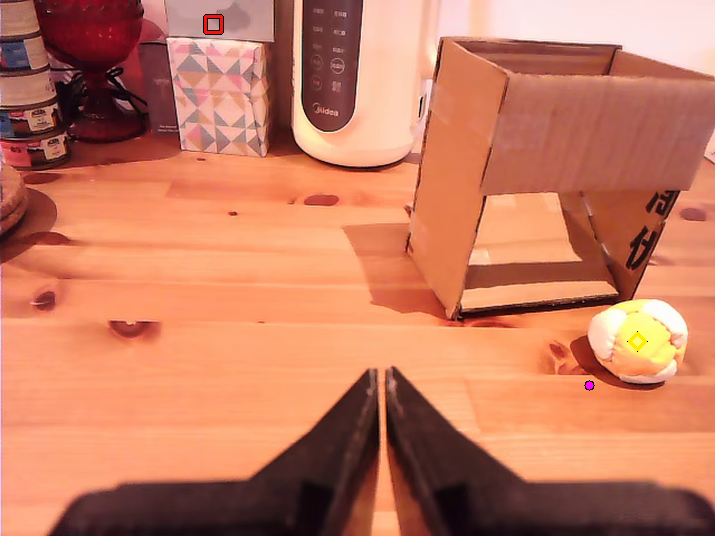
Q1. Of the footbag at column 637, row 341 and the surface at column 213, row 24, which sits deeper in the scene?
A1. The surface at column 213, row 24.

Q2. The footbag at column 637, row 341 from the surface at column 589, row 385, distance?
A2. 4.1 cm.

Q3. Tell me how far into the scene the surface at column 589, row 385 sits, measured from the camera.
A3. 32.7 cm.

